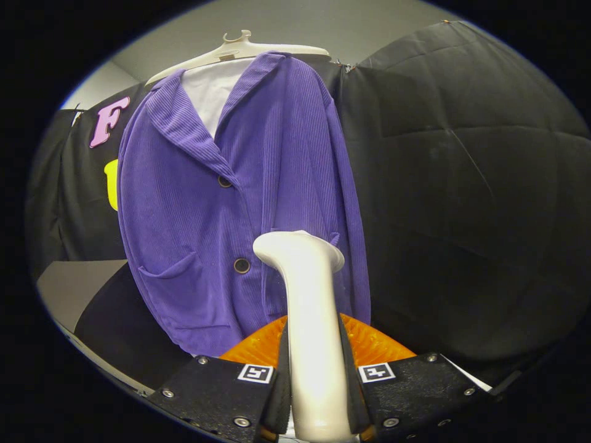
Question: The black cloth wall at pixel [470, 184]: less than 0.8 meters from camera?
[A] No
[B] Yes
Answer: B

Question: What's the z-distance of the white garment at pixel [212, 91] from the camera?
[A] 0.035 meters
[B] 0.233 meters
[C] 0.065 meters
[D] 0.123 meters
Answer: B

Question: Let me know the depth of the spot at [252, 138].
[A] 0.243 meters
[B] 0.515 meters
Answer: A

